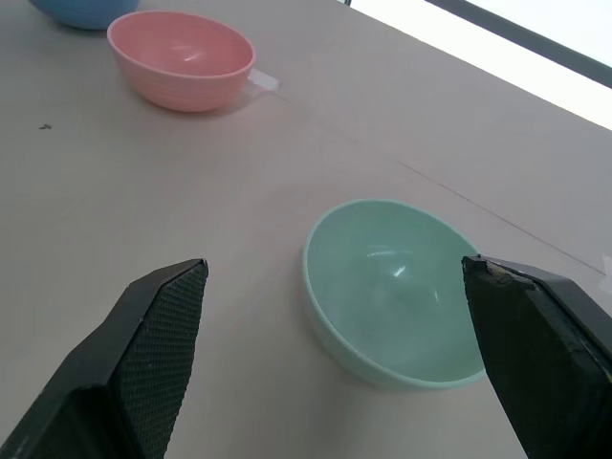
Quick one: depth of the green bowl at pixel (x=398, y=291) (centimetres)? Round it.

27

Quick one: depth of the point at (x=370, y=399) (centimetres)? Round it.

23

Quick one: depth of the point at (x=429, y=169) (centimetres)? Round it.

43

Quick one: depth of the point at (x=139, y=439) (centimetres)? Round it.

6

